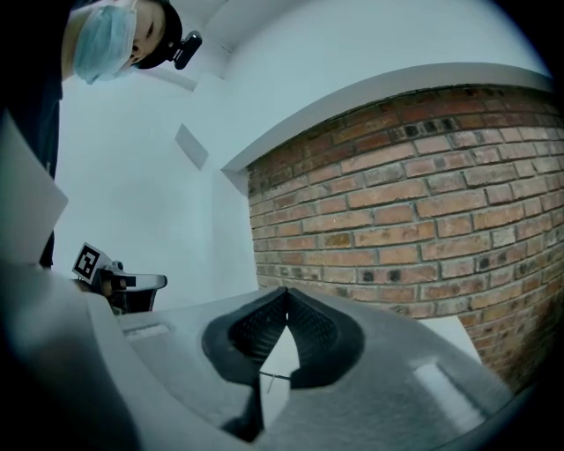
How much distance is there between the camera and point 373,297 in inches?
13.35

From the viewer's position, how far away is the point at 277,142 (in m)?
0.48

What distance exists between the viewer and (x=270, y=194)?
0.60 m

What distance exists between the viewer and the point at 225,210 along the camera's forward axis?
0.60 m

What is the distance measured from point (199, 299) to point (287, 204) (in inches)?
24.73

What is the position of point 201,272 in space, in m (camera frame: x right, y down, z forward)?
(-0.411, 0.246, 0.578)

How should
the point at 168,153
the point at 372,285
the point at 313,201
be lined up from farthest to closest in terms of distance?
the point at 168,153 → the point at 313,201 → the point at 372,285

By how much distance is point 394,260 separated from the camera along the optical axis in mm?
312

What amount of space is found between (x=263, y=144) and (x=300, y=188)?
0.748ft

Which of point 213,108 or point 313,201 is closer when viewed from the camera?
point 313,201

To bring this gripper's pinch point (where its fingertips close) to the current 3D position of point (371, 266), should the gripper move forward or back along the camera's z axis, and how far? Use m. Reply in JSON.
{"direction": "forward", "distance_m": 0.244}

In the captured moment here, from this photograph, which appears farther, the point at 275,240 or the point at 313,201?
the point at 275,240

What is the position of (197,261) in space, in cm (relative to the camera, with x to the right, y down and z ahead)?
(-42.7, 18.8, 58.0)

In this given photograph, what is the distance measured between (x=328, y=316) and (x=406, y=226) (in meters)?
0.39

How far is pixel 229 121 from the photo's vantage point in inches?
21.95

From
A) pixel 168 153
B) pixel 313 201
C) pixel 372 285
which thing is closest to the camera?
pixel 372 285

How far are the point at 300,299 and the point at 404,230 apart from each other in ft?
1.27

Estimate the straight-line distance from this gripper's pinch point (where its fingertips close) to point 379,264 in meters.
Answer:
0.38

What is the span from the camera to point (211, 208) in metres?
0.56

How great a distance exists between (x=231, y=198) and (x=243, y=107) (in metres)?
0.46

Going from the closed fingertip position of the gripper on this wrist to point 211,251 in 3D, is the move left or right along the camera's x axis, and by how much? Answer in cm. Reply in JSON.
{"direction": "left", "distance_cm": 32.1}

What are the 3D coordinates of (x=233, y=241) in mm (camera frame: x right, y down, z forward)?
(-244, 89, 611)

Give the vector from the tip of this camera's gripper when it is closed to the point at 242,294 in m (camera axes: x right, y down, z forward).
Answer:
(-0.053, 0.051, 0.069)

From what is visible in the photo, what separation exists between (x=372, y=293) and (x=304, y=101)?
0.62 m

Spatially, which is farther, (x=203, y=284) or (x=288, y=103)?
(x=203, y=284)

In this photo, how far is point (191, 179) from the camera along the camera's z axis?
0.61m

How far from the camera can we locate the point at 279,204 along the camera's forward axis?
0.57m
